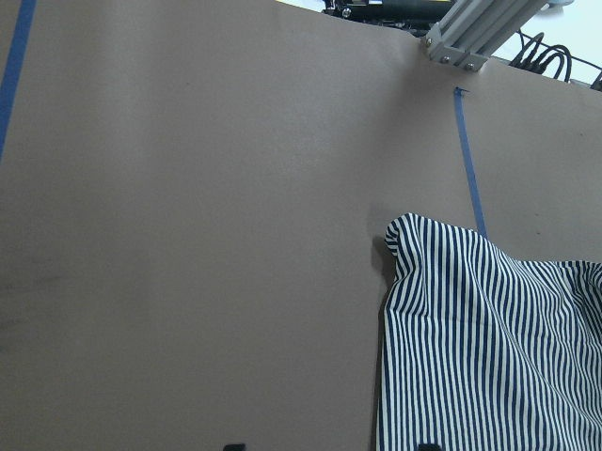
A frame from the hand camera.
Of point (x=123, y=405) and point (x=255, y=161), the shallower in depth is point (x=123, y=405).
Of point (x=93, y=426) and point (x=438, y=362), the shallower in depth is point (x=93, y=426).
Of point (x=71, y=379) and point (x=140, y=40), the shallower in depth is point (x=71, y=379).
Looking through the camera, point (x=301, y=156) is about thirty-seven centimetres away.
